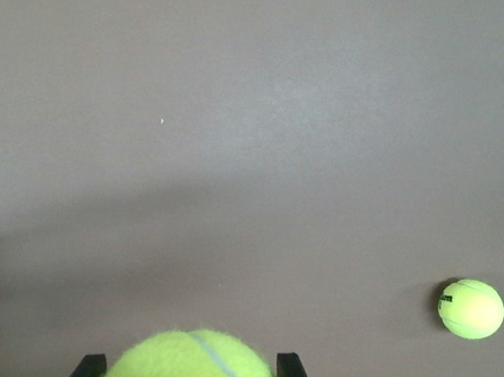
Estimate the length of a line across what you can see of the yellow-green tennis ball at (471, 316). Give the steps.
True size ≈ 6.7 cm
Edges: (471, 280), (471, 339)
Apparent size = 339 − 280 = 59 px
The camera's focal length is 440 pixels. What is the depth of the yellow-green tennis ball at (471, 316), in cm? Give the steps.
Depth = focal length × true size ÷ apparent size = 440 × 6.7 ÷ 59 = 50.0 cm
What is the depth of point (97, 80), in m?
0.506
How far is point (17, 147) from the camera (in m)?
0.515
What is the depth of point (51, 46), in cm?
50.1
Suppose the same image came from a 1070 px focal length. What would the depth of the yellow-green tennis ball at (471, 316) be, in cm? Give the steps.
Depth = focal length × true size ÷ apparent size = 1070 × 6.7 ÷ 59 = 121.5 cm
